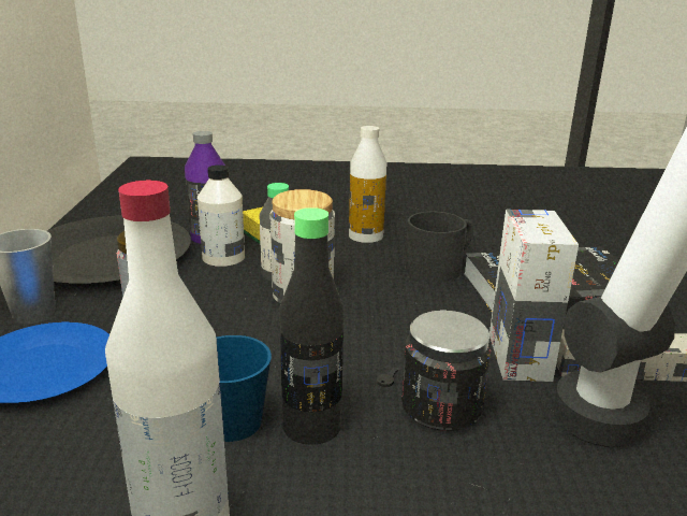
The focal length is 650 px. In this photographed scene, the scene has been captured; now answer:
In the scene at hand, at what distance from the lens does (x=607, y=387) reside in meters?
0.634

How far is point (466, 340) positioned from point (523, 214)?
0.187m

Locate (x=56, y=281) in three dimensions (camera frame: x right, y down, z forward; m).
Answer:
(-0.398, 0.032, 0.901)

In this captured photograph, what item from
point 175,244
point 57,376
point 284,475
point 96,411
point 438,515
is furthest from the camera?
point 175,244

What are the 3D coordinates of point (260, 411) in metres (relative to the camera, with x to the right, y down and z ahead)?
(-0.083, 0.152, 0.645)

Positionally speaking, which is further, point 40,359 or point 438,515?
point 40,359

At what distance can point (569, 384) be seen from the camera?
0.678 metres

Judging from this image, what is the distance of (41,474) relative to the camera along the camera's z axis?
59.6 cm

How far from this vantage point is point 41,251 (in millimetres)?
801

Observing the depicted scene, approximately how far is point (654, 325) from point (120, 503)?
0.509 metres

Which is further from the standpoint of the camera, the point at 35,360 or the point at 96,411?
the point at 35,360

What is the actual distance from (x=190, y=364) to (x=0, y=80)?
0.899 m

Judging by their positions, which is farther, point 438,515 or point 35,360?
point 35,360

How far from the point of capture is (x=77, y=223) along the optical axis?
3.590ft

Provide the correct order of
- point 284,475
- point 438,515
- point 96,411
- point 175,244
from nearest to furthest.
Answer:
1. point 438,515
2. point 284,475
3. point 96,411
4. point 175,244

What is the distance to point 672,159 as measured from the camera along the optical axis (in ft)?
1.723

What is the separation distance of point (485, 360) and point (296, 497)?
221 millimetres

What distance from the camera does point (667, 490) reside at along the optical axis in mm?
592

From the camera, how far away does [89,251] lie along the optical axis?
1.027m

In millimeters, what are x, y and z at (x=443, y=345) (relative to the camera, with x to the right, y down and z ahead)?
(97, 84, 625)

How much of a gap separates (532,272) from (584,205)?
654 millimetres

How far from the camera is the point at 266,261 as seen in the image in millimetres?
944

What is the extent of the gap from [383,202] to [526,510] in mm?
601
